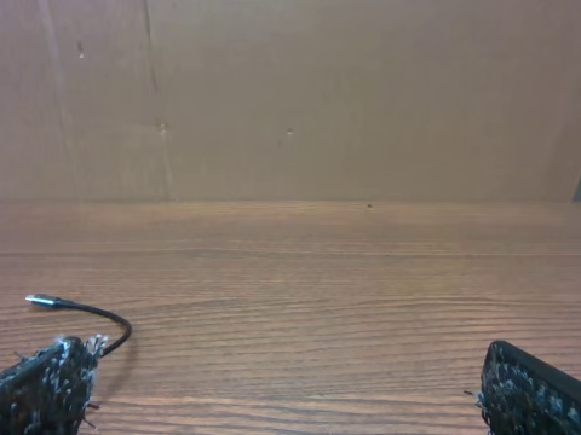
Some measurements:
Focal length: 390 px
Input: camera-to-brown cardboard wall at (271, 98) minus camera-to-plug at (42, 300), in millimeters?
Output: 172
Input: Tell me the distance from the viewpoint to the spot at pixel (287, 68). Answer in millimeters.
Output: 554
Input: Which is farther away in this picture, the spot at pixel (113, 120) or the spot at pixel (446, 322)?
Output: spot at pixel (113, 120)
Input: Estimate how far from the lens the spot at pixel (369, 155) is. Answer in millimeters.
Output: 606
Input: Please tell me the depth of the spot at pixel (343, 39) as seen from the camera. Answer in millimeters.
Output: 537
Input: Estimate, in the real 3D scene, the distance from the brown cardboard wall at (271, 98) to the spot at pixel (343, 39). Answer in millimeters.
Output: 128
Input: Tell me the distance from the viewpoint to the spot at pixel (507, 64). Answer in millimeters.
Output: 549
